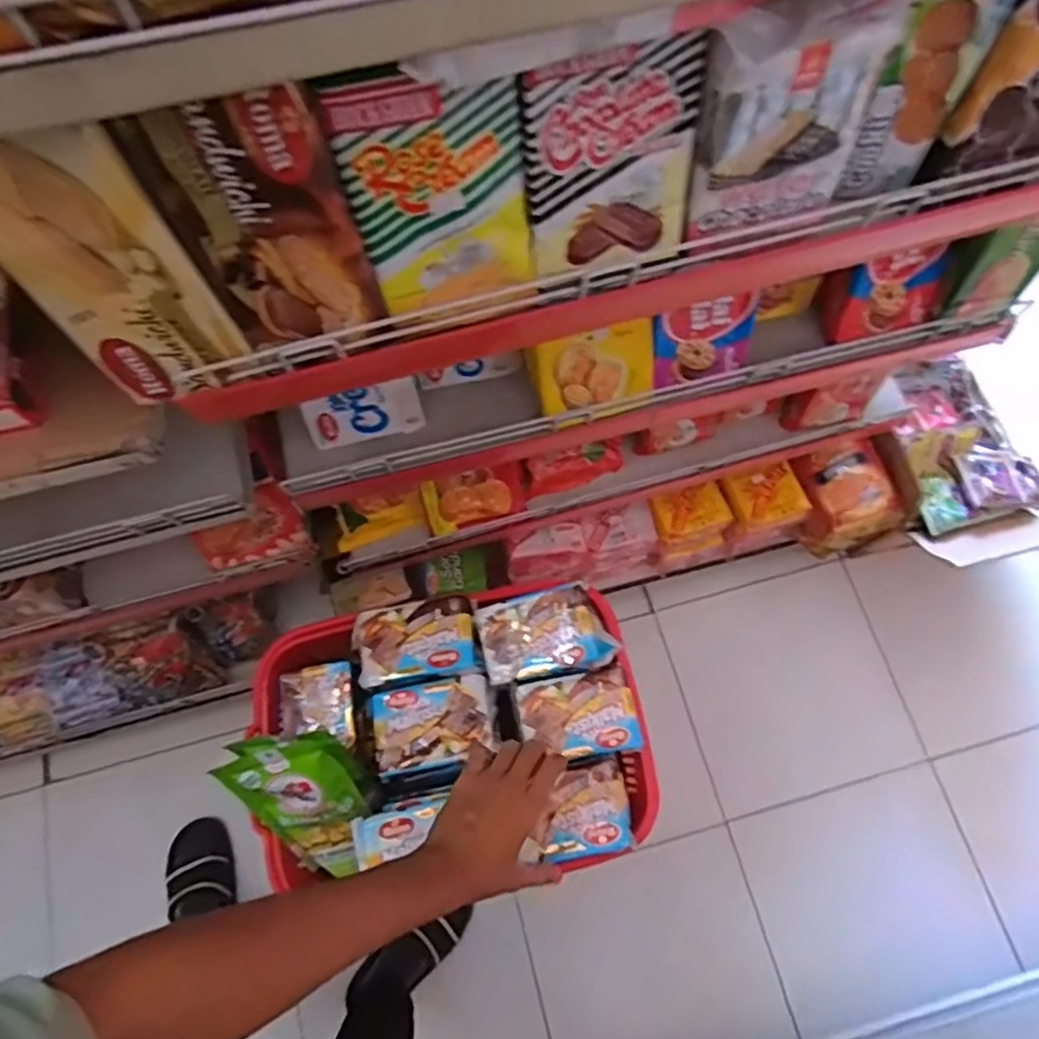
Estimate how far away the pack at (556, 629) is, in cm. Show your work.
Opposite edges: (486, 671), (617, 641)
True span ≈ 13.4 cm
Span in pixels = sqrt((617 - 486)^2 + (671 - 641)^2) = 134 px
Focal length ≈ 680 px
Depth = focal length * true span / span in pixels = 680 * 13.4 / 134 = 68.0 cm
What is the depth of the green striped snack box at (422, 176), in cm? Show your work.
Opposite edges: (395, 66), (454, 302)
True span ≈ 15.8 cm
Span in pixels = sqrt((454 - 395)^2 + (302 - 66)^2) = 243 px
Depth = focal length * true span / span in pixels = 680 * 15.8 / 243 = 44.2 cm
